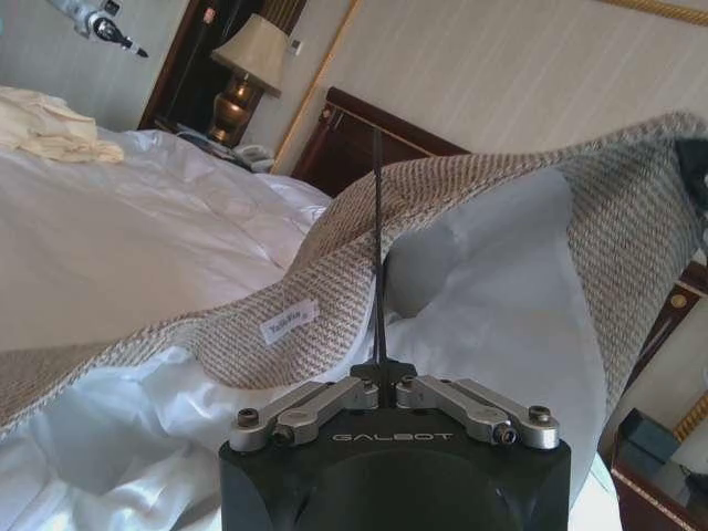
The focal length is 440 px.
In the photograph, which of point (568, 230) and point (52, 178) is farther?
point (52, 178)

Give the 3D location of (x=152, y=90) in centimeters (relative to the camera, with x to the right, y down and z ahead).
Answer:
(-160.8, -143.2, 341.1)

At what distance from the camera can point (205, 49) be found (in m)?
3.355

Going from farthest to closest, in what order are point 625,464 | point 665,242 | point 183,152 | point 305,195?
point 305,195
point 183,152
point 625,464
point 665,242

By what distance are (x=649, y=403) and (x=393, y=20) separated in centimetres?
211.4

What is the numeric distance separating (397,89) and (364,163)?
0.415 m

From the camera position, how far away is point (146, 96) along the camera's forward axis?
3.413 metres

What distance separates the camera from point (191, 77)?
133.82 inches

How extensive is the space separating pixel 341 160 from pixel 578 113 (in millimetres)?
1128

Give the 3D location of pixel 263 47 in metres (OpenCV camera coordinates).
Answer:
(-0.506, -1.234, 2.379)

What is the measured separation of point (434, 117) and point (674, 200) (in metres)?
1.990

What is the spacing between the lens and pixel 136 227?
858 millimetres

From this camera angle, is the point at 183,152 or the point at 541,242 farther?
the point at 183,152

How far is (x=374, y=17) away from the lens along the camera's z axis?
7.675 ft

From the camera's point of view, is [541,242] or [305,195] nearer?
[541,242]

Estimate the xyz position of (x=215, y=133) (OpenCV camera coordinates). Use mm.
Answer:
(-828, -813, 2553)

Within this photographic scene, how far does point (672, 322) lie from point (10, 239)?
184.5 cm

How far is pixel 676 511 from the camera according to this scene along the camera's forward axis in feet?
3.573

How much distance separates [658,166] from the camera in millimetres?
247

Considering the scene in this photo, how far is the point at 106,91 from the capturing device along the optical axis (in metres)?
3.187

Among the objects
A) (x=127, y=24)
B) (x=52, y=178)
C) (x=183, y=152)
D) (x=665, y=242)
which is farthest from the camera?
(x=127, y=24)

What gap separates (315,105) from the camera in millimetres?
2502

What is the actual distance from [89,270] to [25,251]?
7.8 cm
